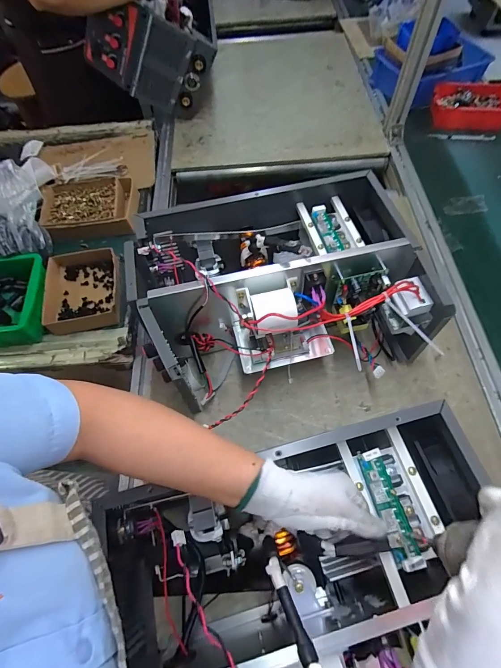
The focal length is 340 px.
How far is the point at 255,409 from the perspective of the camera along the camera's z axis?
608mm

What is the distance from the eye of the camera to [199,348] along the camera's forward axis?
571 mm

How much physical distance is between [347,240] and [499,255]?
411 millimetres

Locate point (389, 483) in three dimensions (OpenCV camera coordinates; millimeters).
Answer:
(165, 177, 402)

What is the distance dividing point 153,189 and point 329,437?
0.80 m

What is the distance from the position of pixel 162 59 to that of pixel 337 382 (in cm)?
95.1

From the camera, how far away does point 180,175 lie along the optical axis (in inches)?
38.71

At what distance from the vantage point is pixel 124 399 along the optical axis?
1.040 feet

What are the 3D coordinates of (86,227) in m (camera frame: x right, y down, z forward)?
(-0.374, -0.243, 0.773)

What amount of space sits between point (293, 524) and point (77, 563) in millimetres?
192

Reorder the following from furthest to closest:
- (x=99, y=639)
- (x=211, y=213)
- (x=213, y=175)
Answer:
(x=213, y=175) → (x=211, y=213) → (x=99, y=639)

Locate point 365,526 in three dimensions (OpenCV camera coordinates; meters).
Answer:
(0.115, 0.193, 0.341)

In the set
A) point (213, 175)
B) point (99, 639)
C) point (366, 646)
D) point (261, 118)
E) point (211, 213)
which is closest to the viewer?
point (99, 639)

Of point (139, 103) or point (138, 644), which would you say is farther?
point (139, 103)

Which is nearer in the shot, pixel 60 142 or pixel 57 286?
pixel 57 286

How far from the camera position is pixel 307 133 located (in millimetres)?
1008

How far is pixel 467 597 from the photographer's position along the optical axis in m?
0.16

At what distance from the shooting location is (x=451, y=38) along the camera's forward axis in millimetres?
984

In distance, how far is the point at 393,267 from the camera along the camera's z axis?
0.55 m

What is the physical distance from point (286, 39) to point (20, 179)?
1265mm

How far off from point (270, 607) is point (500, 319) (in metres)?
0.68

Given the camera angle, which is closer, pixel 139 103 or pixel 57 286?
pixel 57 286

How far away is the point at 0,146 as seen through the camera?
1056 mm
